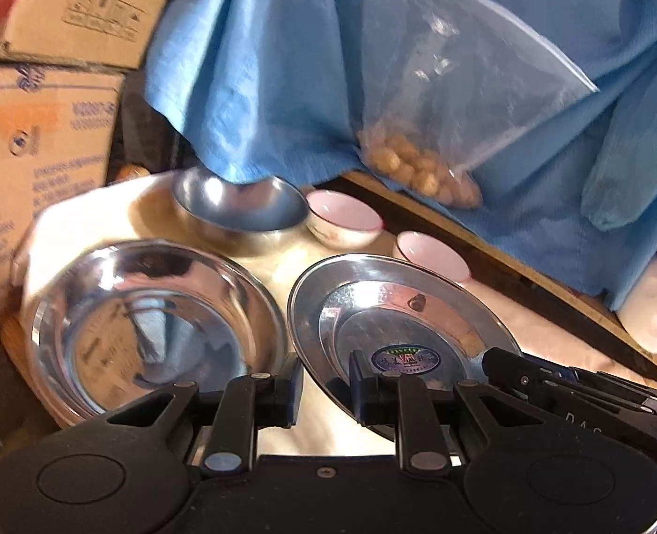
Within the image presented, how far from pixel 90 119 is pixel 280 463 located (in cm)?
27.6

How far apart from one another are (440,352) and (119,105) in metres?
0.34

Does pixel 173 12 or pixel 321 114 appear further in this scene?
pixel 321 114

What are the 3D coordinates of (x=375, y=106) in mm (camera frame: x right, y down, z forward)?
(50, -170, 342)

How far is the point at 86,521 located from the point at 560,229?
1.610 ft

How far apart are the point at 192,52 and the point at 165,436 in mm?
298

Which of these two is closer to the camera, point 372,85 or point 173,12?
point 173,12

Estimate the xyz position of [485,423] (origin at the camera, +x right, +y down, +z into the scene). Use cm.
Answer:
(3.7, 3.6, 7.0)

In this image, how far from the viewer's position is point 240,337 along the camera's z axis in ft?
0.73

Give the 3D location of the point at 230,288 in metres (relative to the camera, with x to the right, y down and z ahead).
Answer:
(-0.069, 0.015, 0.241)

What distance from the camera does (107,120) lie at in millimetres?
231

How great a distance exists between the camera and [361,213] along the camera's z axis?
1.311 ft

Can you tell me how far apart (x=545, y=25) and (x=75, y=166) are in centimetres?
45.8

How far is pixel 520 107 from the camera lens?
258mm

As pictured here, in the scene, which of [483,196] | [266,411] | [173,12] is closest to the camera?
[266,411]

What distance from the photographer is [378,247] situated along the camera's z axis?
1.293 feet

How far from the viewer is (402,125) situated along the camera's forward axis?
1.132ft

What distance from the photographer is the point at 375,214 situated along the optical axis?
0.39m

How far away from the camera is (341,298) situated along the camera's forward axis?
0.705ft

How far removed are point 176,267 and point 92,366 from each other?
98 mm

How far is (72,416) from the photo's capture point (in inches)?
4.89

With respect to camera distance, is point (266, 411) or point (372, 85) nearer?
point (266, 411)

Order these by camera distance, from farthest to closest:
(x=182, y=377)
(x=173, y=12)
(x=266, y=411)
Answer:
1. (x=173, y=12)
2. (x=182, y=377)
3. (x=266, y=411)
